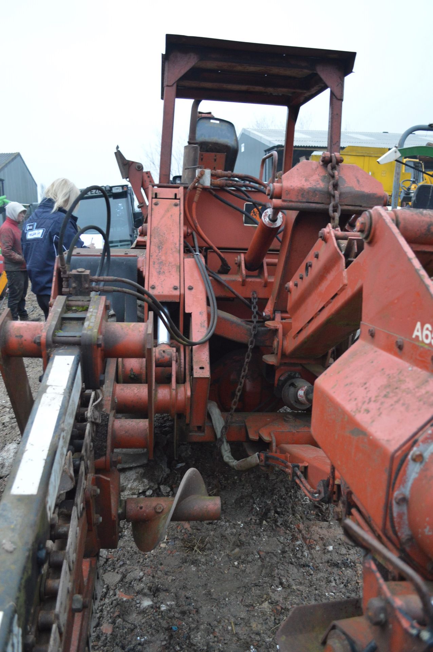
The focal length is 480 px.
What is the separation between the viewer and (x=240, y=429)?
2.90m

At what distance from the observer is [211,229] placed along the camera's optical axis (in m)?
3.76

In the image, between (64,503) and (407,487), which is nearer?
(407,487)

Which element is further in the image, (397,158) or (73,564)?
(397,158)

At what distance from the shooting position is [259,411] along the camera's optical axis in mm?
3514

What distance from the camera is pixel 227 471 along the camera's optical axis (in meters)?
3.47

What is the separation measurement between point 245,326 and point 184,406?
2.20 feet

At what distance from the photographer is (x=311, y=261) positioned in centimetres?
221

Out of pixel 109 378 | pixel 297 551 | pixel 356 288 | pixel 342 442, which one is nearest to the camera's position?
pixel 342 442

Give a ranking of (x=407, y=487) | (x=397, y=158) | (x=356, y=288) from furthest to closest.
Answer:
(x=397, y=158)
(x=356, y=288)
(x=407, y=487)

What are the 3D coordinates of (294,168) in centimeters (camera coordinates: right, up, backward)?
(39, 79, -238)

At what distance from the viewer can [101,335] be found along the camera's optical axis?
5.73 ft

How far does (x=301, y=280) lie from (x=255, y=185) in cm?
152

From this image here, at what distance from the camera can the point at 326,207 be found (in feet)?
7.91

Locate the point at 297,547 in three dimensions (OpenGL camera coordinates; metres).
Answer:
(0.47, -1.27, -2.74)

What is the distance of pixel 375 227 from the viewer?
4.89 ft

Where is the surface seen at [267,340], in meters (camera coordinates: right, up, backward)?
(0.31, -0.09, -2.92)

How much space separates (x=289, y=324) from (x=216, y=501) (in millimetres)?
1079

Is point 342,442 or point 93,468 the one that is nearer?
point 342,442

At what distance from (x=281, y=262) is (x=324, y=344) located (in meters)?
0.59

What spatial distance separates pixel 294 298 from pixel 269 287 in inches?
39.1

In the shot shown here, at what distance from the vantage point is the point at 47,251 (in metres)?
4.17

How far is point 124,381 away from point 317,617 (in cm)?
158
